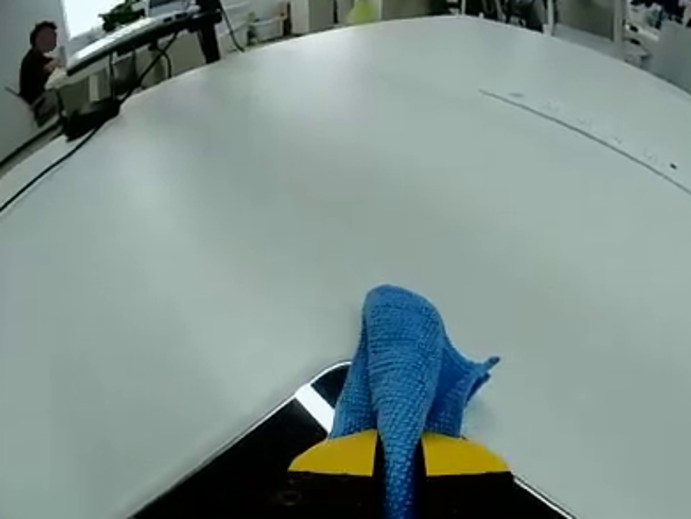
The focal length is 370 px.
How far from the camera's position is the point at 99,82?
1.45 meters

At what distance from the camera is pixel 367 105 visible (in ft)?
1.16

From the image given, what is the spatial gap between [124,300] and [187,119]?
267 mm

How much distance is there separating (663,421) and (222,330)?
0.698 feet

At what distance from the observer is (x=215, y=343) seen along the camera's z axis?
0.17 meters

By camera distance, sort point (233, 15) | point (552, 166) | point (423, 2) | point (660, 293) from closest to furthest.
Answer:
point (660, 293)
point (552, 166)
point (423, 2)
point (233, 15)

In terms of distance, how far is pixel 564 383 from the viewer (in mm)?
133

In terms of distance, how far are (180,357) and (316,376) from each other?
0.07 metres

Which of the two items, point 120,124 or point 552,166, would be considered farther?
point 120,124

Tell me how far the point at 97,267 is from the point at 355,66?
41.3 cm

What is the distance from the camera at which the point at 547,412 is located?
0.412ft

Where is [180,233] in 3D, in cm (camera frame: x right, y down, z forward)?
(-10.8, -1.7, 22.6)

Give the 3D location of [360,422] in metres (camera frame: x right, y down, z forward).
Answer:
(0.004, 0.053, 0.113)

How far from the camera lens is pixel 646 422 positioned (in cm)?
11.1

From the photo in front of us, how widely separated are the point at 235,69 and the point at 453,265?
0.51 metres

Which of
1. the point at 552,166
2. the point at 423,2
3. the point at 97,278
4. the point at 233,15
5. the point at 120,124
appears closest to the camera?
the point at 97,278

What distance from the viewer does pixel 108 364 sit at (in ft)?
0.52

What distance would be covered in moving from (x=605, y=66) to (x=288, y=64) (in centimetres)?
61.5

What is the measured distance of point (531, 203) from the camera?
22.3cm

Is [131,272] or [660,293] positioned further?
[131,272]

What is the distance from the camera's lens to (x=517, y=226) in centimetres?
20.7

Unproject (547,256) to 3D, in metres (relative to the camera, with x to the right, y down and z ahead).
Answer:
(0.113, -0.002, 0.187)

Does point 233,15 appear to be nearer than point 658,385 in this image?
No
